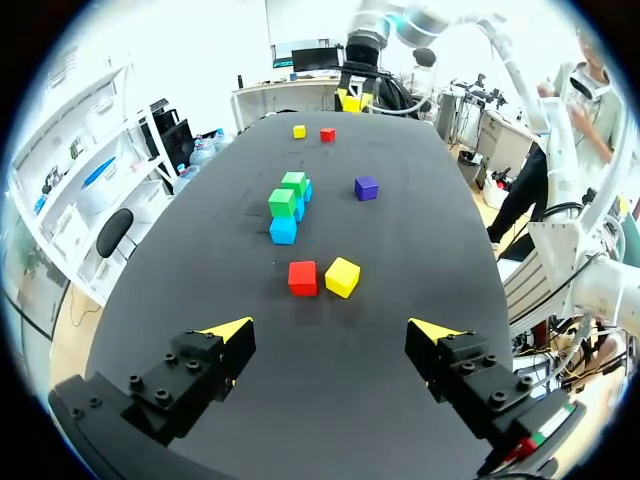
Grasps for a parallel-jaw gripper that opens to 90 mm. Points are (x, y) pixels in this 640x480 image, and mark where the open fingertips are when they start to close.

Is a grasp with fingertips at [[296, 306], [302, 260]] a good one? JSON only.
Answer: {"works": true}

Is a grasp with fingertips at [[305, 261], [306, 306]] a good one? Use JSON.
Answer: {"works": true}

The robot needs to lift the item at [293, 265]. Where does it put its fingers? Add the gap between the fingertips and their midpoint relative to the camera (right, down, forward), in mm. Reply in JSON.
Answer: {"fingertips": [[301, 261], [310, 306]], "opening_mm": 66, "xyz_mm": [-30, 46, 253]}

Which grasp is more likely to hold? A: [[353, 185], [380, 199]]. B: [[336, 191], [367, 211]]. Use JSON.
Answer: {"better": "A", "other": "misses"}

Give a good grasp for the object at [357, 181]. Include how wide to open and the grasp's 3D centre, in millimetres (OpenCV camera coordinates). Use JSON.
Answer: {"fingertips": [[351, 195], [378, 189]], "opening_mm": 53, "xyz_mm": [64, -92, 361]}

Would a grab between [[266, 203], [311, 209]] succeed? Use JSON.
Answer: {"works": true}

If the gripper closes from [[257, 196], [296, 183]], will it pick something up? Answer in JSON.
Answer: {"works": false, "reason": "slips"}

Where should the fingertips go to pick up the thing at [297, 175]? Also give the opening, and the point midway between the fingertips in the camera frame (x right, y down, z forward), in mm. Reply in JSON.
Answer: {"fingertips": [[264, 205], [314, 204]], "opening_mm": 80, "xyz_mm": [-62, -60, 312]}

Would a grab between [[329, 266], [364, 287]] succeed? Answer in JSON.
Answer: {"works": true}

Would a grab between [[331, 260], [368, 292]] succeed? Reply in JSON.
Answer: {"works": true}

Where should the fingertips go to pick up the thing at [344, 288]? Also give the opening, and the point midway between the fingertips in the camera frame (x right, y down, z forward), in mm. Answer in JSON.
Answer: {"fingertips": [[331, 306], [351, 259]], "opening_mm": 71, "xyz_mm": [15, 45, 252]}

